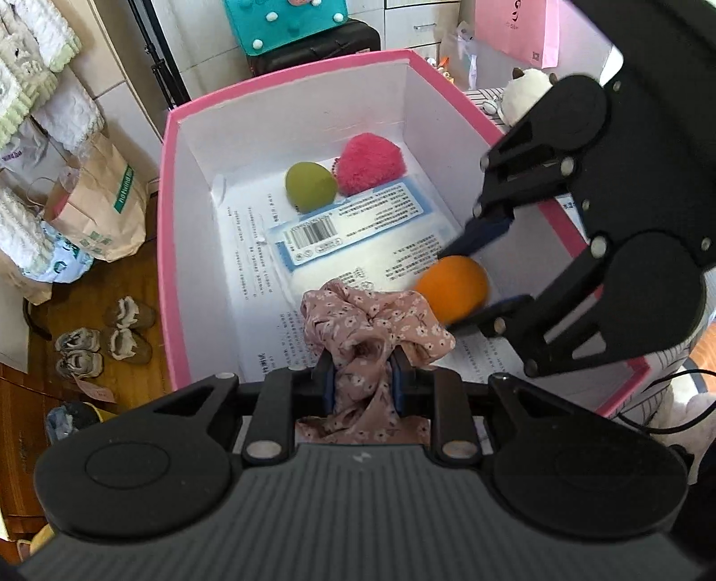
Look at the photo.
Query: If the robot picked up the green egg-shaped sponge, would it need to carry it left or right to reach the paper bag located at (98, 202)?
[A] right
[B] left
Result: [B] left
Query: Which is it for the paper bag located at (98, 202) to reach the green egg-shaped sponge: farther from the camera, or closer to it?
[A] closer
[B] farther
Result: [A] closer
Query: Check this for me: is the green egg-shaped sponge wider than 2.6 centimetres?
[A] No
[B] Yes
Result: [B] Yes
